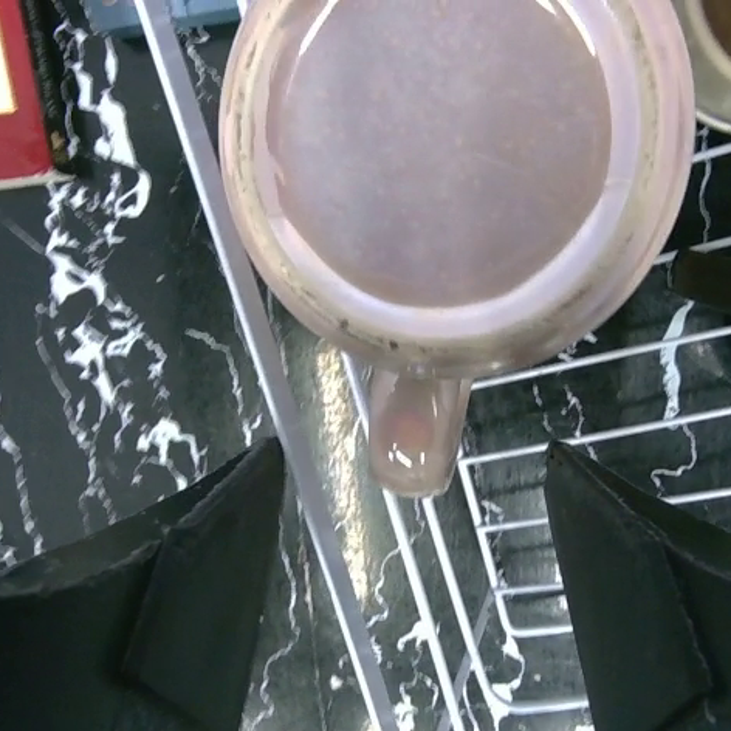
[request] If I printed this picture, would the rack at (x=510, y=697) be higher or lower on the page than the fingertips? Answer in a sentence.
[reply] In the picture, the rack at (x=510, y=697) appears lower than the fingertips.
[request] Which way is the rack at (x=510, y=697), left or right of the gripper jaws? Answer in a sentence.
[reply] The rack at (x=510, y=697) lies to the gripper's right.
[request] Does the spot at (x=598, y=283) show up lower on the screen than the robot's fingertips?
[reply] No.
